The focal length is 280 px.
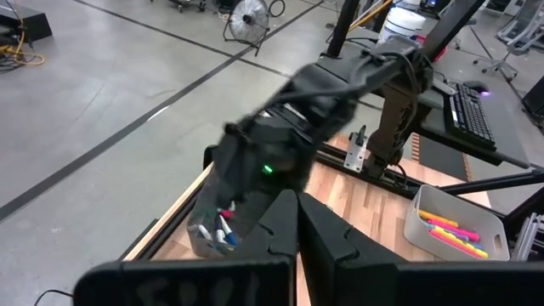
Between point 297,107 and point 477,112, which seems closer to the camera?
point 297,107

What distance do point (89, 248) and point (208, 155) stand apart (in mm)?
1048

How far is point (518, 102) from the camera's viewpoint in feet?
11.516

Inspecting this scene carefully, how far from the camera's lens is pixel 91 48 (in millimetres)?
2707

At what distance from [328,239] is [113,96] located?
2578 mm

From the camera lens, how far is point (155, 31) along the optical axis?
3.263m

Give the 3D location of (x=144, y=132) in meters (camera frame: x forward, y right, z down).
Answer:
(1.983, -0.936, -0.169)

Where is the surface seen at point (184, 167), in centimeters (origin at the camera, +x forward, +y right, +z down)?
(180.5, -58.7, 8.1)

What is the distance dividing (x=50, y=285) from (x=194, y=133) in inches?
47.47

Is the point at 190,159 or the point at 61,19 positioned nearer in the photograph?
the point at 190,159

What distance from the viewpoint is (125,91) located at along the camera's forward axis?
2302 millimetres

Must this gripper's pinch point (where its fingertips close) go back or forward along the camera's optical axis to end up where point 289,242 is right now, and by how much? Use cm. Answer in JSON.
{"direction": "back", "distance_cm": 4.4}

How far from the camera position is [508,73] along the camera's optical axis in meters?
3.919

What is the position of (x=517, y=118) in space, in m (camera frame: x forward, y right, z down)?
(3.233, 2.884, -0.439)

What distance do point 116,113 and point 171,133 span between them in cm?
47.6

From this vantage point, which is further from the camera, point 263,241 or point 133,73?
point 133,73

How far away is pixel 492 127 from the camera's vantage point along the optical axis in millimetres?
990

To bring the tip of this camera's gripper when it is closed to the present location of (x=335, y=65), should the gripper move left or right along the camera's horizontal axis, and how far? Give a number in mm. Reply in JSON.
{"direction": "right", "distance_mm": 61}

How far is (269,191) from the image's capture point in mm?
315

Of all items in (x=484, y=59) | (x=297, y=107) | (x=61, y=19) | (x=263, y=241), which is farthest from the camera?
(x=484, y=59)

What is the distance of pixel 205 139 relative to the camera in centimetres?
203.5

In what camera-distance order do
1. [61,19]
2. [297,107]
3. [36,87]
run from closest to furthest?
1. [297,107]
2. [36,87]
3. [61,19]

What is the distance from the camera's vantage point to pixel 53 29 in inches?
112.26

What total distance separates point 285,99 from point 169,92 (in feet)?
7.710

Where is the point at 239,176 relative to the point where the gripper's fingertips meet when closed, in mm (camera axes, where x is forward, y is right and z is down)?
(164, -45, 2)

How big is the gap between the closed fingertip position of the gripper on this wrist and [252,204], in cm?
20.4

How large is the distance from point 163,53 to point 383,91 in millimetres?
2919
